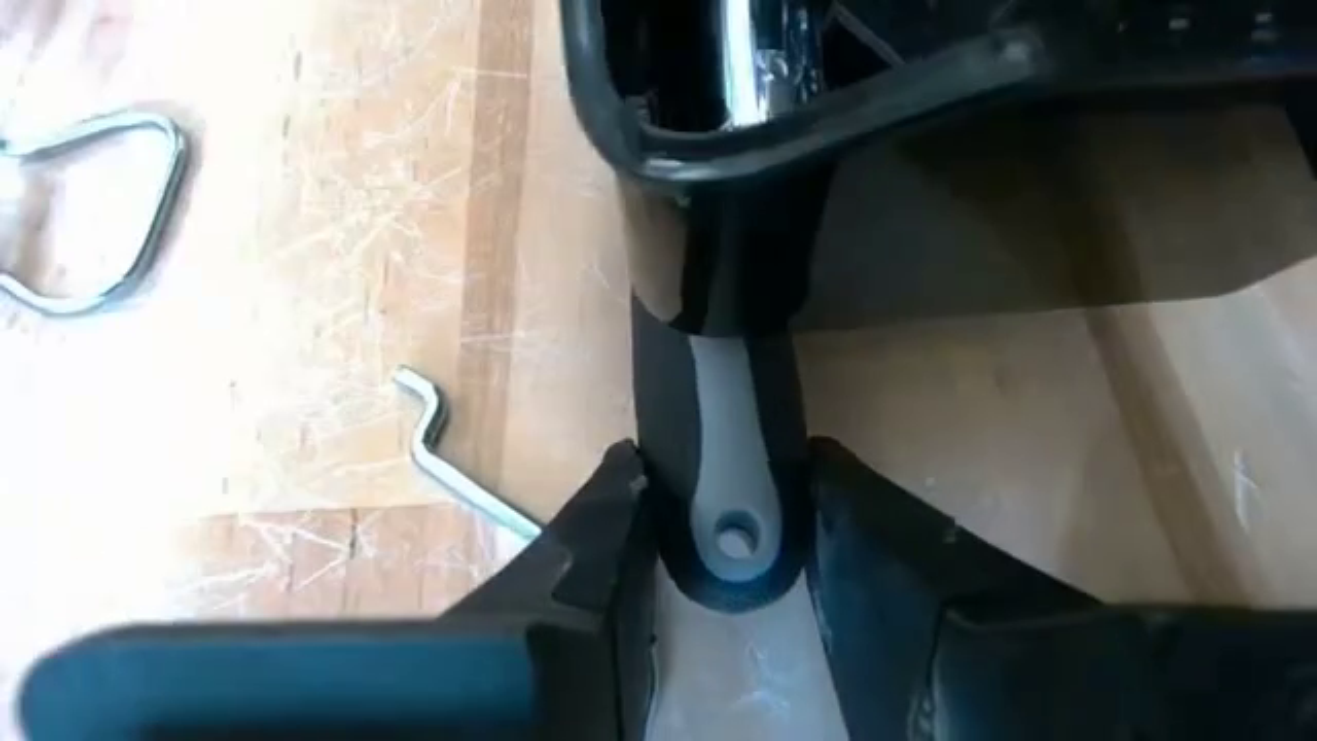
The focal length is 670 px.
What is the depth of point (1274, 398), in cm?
11.4
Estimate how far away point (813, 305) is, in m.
0.089
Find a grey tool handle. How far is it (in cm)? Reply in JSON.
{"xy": [725, 484], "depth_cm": 8.9}
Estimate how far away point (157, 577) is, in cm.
9.8
